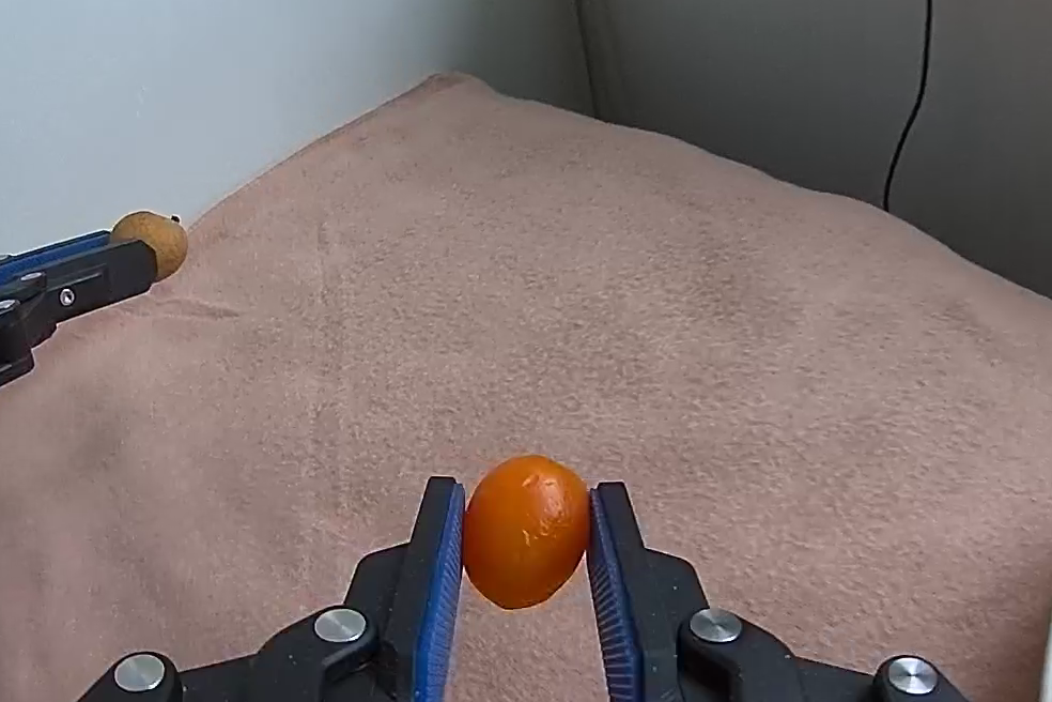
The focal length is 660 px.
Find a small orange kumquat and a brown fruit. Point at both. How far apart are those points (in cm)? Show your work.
Small orange kumquat: at (527, 544), depth ~ 11.1 cm
Brown fruit: at (153, 237), depth ~ 20.2 cm
Offset in the image plane ~ 14.6 cm
Depth offset = 20.2 - 11.1 = 9.1 cm
Distance = sqrt(offset in the image plane**2 + depth offset**2) = sqrt(14.6**2 + 9.1**2) = 17.2 cm
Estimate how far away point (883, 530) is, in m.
0.156
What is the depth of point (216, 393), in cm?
24.9
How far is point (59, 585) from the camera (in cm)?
19.1
